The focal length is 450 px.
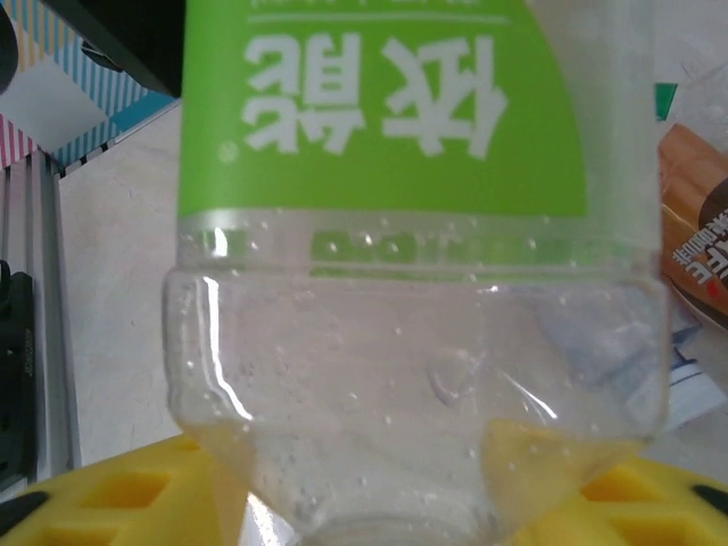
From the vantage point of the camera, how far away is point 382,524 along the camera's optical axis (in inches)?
2.41

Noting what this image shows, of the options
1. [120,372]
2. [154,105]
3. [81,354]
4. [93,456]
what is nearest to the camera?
[93,456]

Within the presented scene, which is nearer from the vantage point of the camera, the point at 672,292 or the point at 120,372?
the point at 672,292

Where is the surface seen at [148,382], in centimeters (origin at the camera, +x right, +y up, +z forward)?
(-14.7, -7.5, 31.0)

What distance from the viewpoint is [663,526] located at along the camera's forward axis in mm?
57

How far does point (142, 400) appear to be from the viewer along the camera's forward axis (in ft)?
0.997

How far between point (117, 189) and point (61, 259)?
0.281 feet

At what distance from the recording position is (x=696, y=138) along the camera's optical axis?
0.678 feet

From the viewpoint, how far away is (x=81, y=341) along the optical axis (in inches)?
13.84

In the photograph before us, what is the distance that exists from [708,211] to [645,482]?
0.577 ft

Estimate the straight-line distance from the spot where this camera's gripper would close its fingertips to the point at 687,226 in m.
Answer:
0.184

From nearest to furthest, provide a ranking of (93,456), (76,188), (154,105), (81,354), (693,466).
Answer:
(693,466)
(93,456)
(81,354)
(76,188)
(154,105)

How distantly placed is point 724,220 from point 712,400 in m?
0.080

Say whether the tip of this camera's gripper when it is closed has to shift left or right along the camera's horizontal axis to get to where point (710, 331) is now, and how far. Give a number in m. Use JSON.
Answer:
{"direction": "right", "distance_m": 0.173}

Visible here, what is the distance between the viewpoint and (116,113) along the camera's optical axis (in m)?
0.555

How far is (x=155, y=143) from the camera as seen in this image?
46.5 cm

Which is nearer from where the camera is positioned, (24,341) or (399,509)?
(399,509)

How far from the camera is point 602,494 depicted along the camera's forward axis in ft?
0.232

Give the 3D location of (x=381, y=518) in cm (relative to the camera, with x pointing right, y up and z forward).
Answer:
(0.3, -3.4, 6.1)

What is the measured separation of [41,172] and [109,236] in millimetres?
193

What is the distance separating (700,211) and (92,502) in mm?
234

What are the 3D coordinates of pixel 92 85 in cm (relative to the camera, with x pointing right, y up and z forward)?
(-31.4, 22.3, 52.2)

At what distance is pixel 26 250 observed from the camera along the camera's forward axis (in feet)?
1.445

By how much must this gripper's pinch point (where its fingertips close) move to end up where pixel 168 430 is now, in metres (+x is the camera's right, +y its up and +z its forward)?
(-0.124, -0.065, 0.193)

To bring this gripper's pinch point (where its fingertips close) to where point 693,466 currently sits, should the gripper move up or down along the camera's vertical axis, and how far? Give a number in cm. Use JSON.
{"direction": "down", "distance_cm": 5.0}

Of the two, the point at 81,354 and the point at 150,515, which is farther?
the point at 81,354

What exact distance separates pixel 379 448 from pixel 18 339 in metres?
0.406
